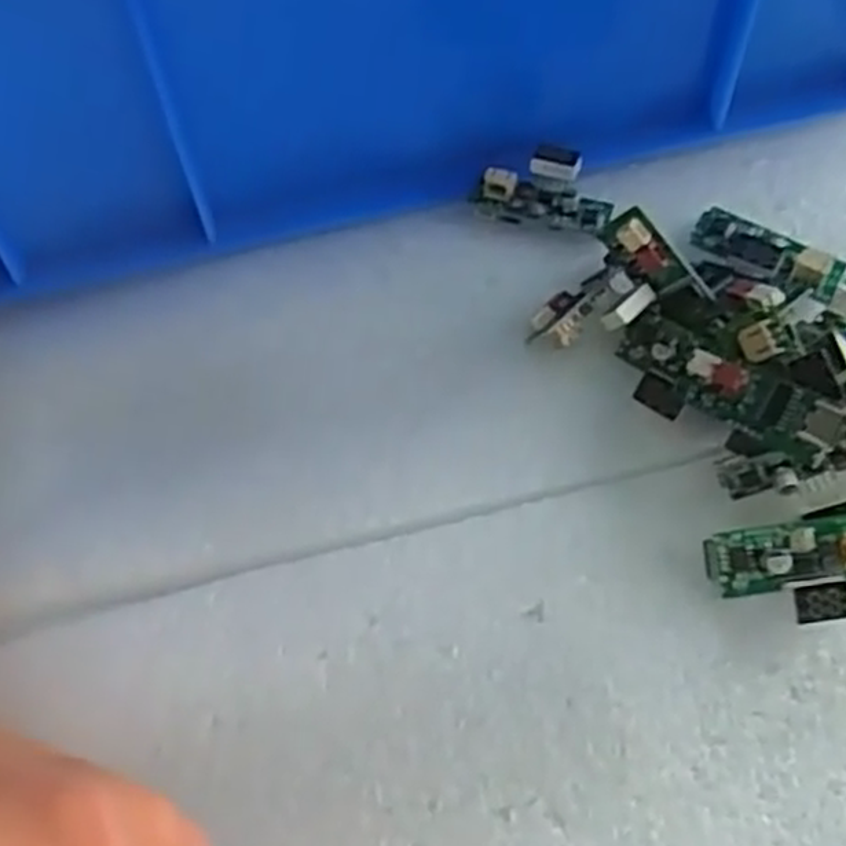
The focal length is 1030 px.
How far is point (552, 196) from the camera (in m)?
0.27
